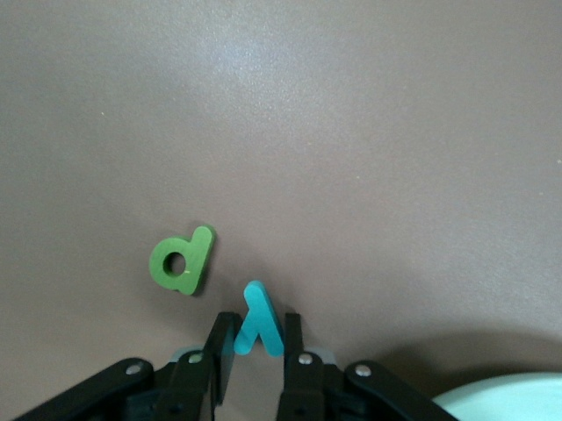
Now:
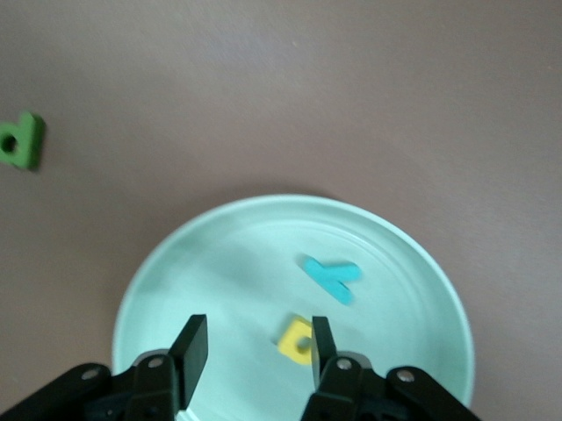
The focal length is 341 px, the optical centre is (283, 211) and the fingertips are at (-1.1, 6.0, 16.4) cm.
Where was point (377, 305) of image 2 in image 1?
out of view
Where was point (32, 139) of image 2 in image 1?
[206, 259]
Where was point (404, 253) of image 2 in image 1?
out of view
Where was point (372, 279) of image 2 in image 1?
out of view
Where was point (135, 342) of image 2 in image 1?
out of view
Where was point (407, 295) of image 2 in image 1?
out of view
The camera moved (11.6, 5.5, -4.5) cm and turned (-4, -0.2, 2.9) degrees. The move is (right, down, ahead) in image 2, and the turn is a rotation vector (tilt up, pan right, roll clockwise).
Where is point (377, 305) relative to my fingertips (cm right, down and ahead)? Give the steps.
Match in image 1: out of view, so can't triangulate
Depth by eye ≈ 19.9 cm
Right of the camera = (x - centre x) * depth / focal length = (377 - 283) * 19.9 / 341 = 5.5 cm
Down from the camera = (y - centre y) * depth / focal length = (305 - 211) * 19.9 / 341 = 5.5 cm
From the fingertips = (right, down, depth) - fingertips = (5.5, 5.5, 19.9) - (-1.1, 6.0, 16.4) = (6.6, -0.5, 3.5) cm
Between the fingers? no
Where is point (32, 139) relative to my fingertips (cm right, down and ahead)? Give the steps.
Match in image 1: (206, 259)
Lens distortion: small
Without the rotation = (206, 259) rotated by (4, 0.2, -2.9) degrees = (210, 239)
Shift in x = 210 - 32 = 178 px
Pixels from centre = 210 - 283 = -73 px
Depth = (focal length * move right - pixels from centre * move ahead) / shift = (341 * 11.6 - (-73) * (-4.5)) / 178 = (3955.6 - 328.5) / 178 = 3627.1 / 178 = 20.4 cm
Right of the camera ≈ -15.2 cm
Down from the camera ≈ -4.4 cm
From the fingertips = (right, down, depth) - fingertips = (-15.2, -4.4, 20.4) - (-1.1, 6.0, 16.4) = (-14.1, -10.4, 4.0) cm
Between the fingers? no
